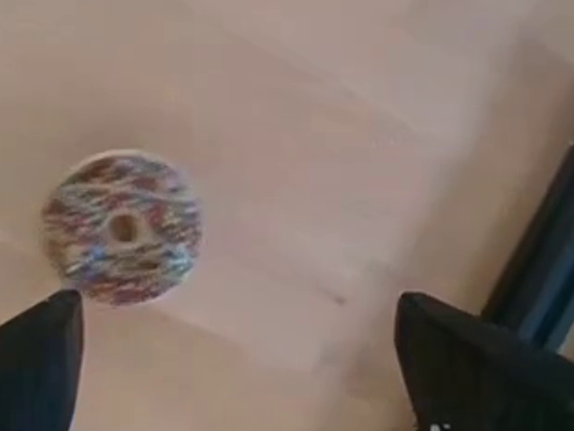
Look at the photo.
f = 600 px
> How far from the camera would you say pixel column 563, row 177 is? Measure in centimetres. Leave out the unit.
23.0
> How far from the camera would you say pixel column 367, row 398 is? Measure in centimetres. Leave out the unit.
22.7
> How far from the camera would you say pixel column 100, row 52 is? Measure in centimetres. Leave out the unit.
17.7
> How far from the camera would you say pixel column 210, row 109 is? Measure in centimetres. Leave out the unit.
19.1
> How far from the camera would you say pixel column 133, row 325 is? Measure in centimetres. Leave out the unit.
19.5
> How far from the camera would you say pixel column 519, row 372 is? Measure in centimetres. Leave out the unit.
8.1
